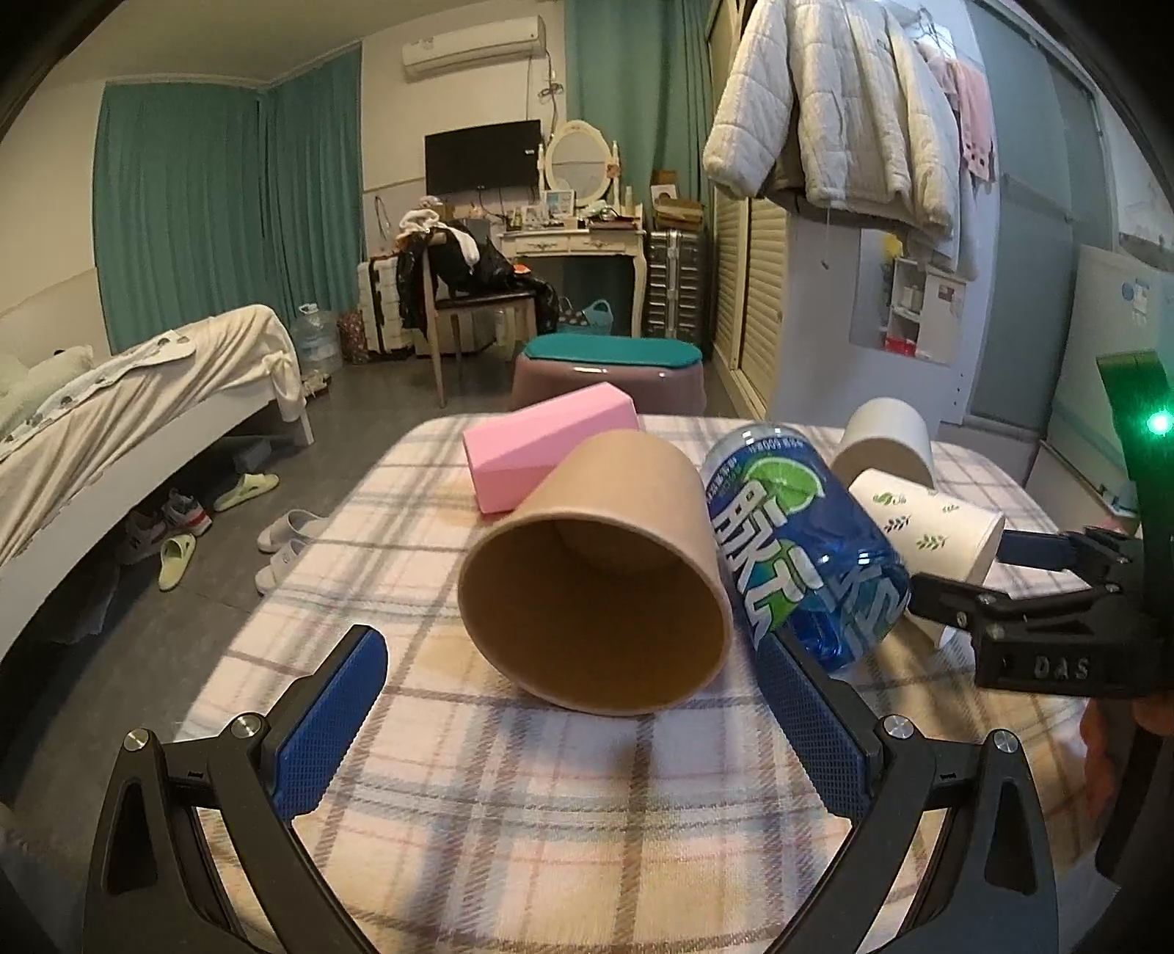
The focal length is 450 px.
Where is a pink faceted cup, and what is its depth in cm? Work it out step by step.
Location: (547, 445)
Edges: (473, 479), (625, 393)
Size in the image = sqrt((625 - 473)^2 + (479 - 393)^2) = 175 px
Physical size ≈ 9.9 cm
Distance from the camera = focal length * physical size / size in the image = 450 * 9.9 / 175 = 25.5 cm
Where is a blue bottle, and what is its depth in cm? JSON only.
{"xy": [804, 544], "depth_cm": 14.3}
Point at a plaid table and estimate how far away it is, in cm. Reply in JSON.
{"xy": [588, 823], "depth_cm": 12.0}
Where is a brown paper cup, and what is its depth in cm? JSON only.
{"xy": [599, 580], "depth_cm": 20.8}
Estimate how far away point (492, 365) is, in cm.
225.4
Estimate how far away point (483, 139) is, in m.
2.00
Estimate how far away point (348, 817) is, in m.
0.11
